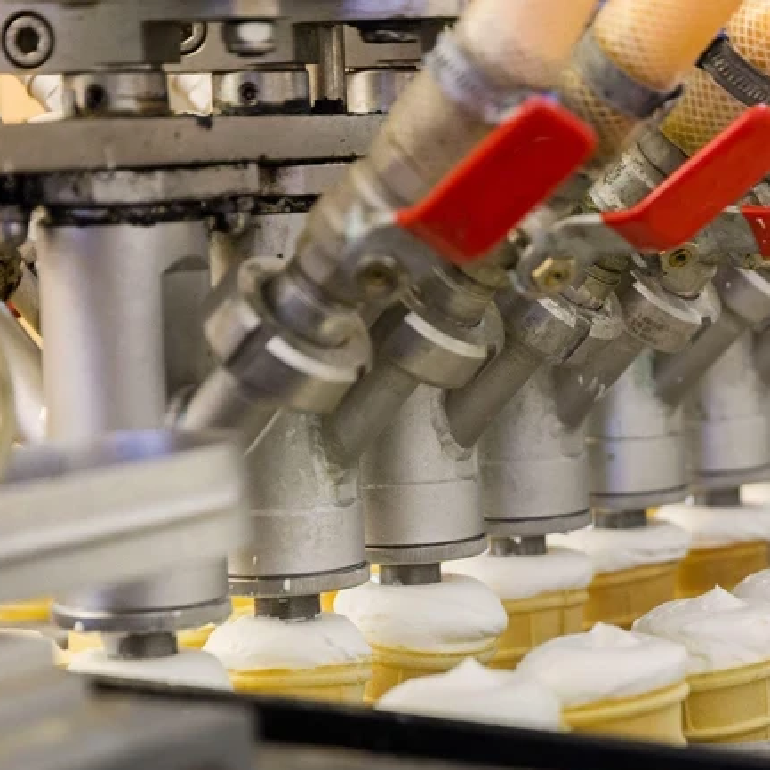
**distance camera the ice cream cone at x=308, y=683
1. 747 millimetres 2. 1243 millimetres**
2

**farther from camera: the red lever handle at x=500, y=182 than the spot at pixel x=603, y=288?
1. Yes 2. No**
2

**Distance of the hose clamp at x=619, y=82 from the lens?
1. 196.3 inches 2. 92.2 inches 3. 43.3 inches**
3

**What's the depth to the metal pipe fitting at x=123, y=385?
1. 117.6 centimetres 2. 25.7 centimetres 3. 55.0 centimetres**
1

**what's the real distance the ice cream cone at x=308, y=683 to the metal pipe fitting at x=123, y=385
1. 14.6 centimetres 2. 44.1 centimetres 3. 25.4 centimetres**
1

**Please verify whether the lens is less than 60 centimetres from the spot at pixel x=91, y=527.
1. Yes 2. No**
2

